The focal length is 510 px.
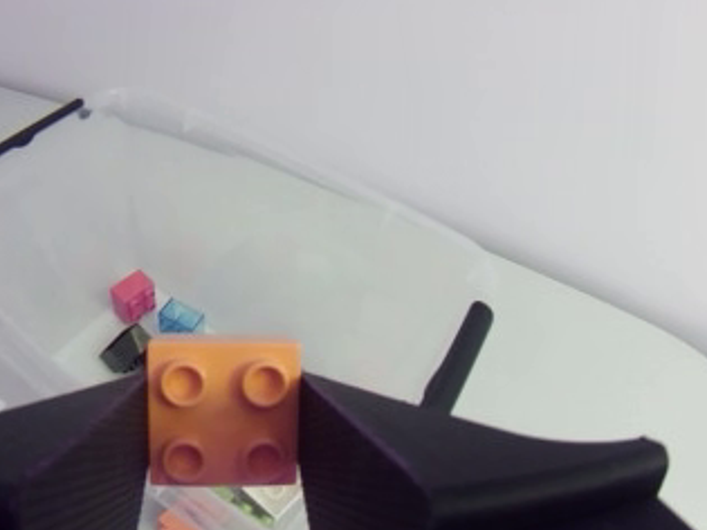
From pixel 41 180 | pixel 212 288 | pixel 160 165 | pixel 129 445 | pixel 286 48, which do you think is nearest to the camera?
pixel 129 445

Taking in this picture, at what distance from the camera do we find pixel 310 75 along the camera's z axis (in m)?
0.486

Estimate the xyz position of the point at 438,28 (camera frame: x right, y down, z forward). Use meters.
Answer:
(0.085, -0.207, 0.419)

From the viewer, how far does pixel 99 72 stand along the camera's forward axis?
1.796ft

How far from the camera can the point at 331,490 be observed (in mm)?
76

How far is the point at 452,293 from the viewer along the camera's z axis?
28.1 cm

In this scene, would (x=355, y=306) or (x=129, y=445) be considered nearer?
(x=129, y=445)

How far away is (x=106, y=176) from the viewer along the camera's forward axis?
332 millimetres

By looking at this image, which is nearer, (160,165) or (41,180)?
(41,180)

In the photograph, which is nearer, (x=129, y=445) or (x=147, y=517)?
(x=129, y=445)

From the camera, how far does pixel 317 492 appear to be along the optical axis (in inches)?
3.29

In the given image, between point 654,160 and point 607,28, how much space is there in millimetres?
136

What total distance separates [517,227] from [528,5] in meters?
0.234

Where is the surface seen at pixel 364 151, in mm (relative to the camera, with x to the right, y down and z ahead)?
(14, -118, 528)

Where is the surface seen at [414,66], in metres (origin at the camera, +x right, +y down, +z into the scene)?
(0.063, -0.182, 0.450)

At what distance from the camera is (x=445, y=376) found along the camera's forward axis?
0.206 m

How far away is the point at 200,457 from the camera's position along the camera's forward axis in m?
0.092

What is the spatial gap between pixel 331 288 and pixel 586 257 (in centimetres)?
34.2

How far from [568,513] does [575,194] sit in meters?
0.493

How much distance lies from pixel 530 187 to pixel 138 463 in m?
0.485

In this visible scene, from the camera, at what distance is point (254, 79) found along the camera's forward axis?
1.659 ft

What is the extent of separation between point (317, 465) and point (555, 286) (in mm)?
502

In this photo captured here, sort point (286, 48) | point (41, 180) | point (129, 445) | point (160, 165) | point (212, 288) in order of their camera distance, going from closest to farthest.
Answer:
point (129, 445) < point (41, 180) < point (160, 165) < point (212, 288) < point (286, 48)
